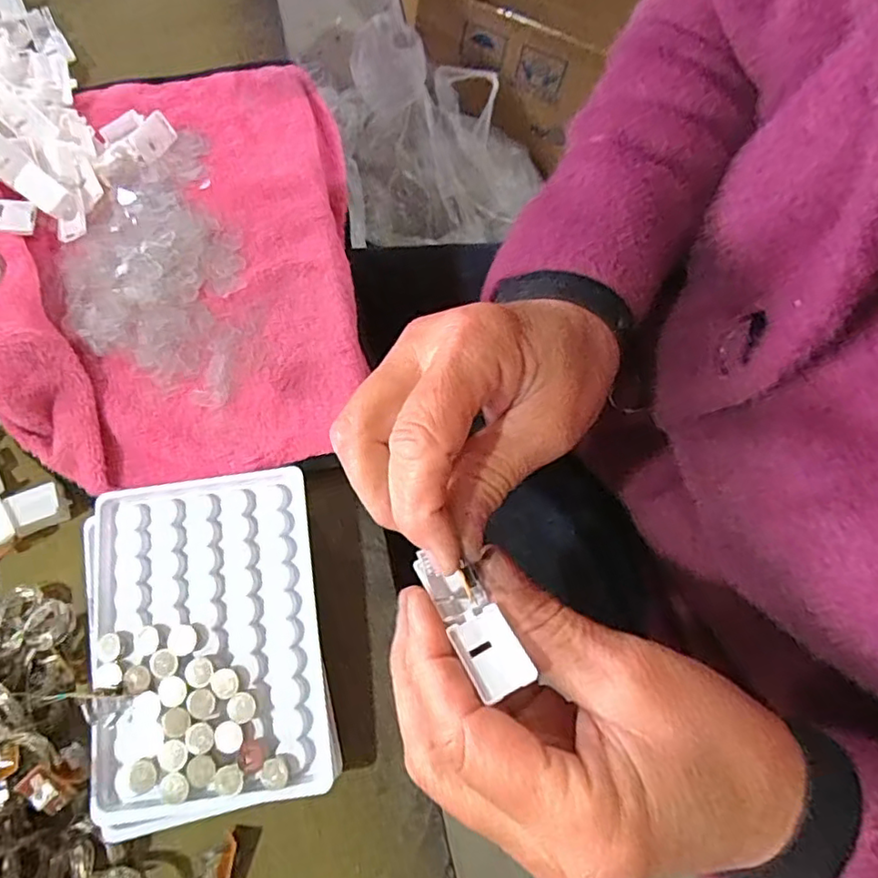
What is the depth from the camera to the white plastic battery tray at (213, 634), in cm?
26.0
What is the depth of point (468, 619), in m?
0.201
